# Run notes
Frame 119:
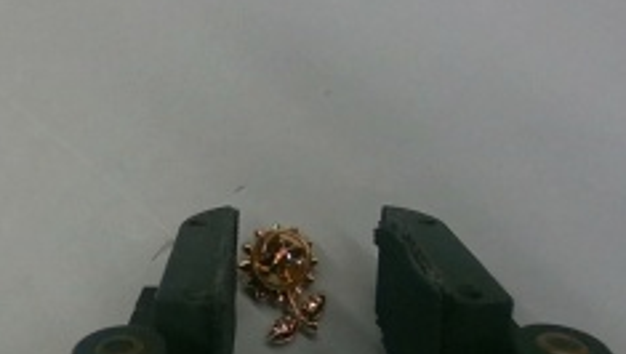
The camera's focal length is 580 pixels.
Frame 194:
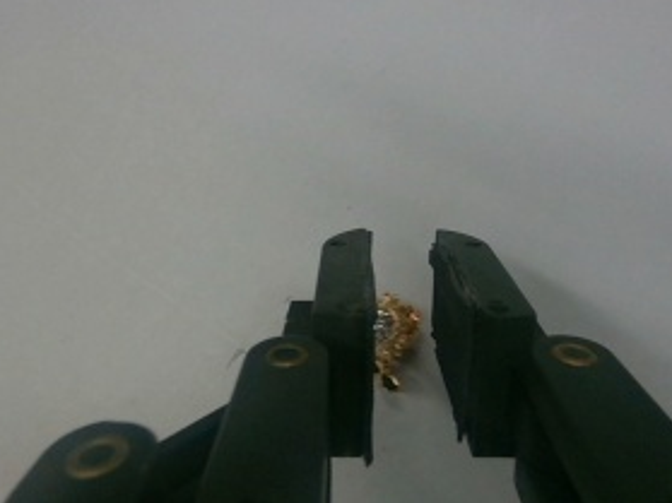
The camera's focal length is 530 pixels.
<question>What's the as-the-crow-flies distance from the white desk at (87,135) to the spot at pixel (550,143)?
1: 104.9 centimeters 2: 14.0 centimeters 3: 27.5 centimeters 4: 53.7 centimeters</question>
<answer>2</answer>
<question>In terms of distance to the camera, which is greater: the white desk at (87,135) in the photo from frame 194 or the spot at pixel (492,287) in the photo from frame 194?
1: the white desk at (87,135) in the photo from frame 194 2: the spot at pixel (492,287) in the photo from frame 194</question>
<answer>1</answer>
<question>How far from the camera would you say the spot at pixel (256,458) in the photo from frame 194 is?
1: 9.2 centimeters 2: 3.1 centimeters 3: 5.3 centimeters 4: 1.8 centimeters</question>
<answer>3</answer>
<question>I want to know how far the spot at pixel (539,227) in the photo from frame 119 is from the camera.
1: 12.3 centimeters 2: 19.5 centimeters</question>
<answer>1</answer>
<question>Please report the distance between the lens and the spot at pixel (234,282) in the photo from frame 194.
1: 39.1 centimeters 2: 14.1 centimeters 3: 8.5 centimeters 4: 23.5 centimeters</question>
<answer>2</answer>
